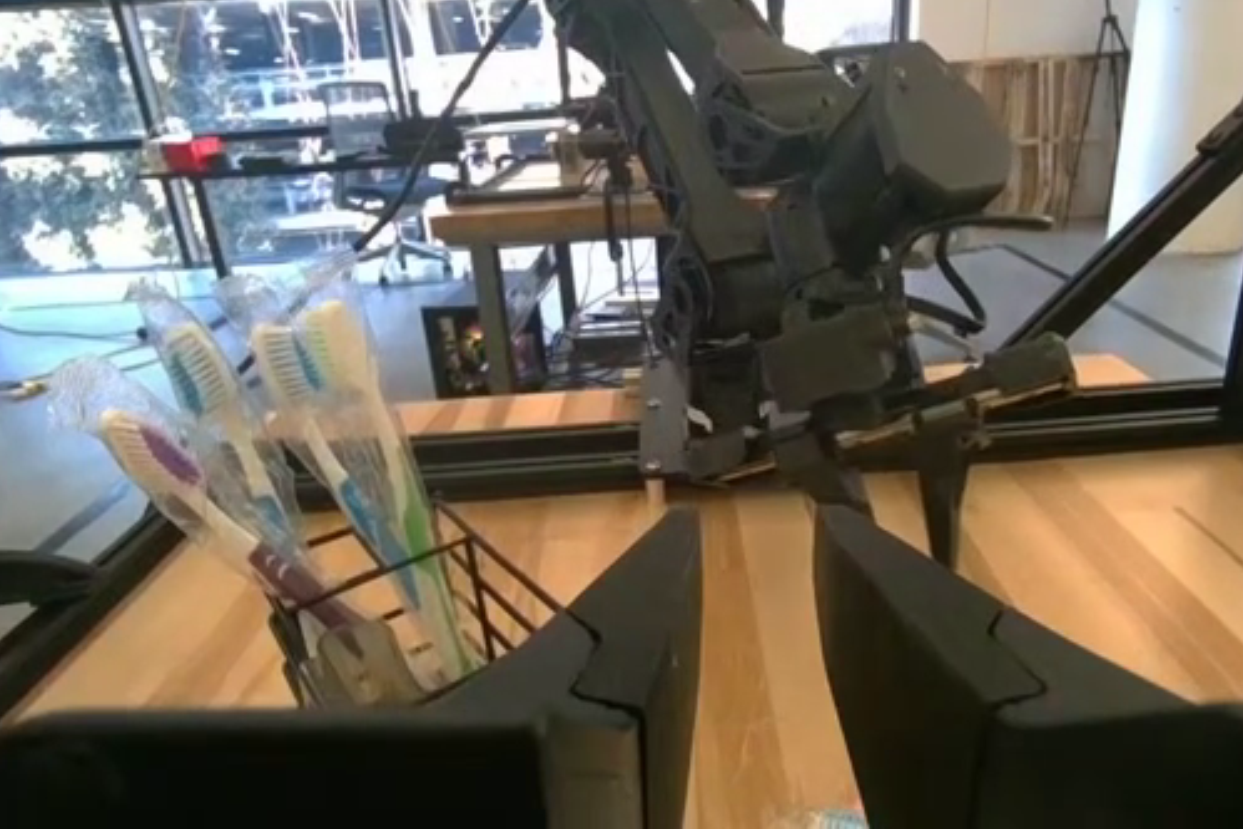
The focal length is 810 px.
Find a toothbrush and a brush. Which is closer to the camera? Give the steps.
Toothbrush: pixel (155, 459), depth ≈ 22.8 cm
Brush: pixel (200, 372), depth ≈ 26.2 cm
Compare the depths: 22.8 < 26.2
Closer: toothbrush
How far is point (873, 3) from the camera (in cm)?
399.4
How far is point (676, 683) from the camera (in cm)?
7.1
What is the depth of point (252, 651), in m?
0.41
